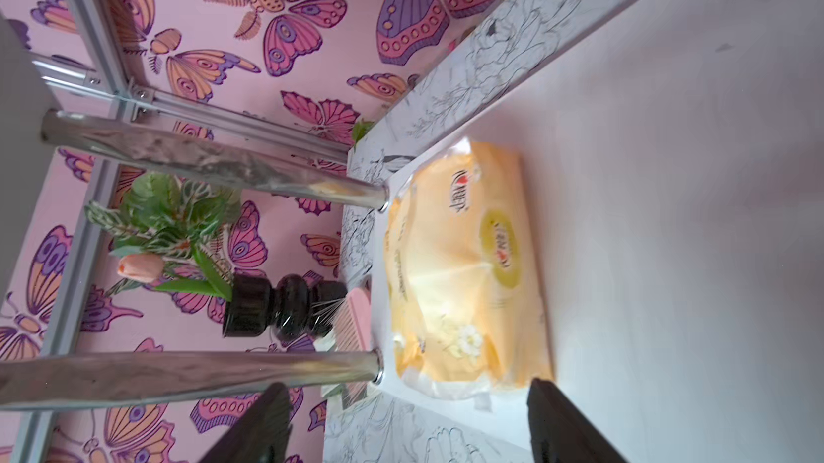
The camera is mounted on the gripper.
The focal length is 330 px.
- Is the yellow tissue pack @ (468, 319)'s width under 20 cm?
1: Yes
2: No
- 1
- Guess how far the yellow tissue pack @ (468, 319) is from the lens.
1: 9.2 cm
2: 17.6 cm
- 2
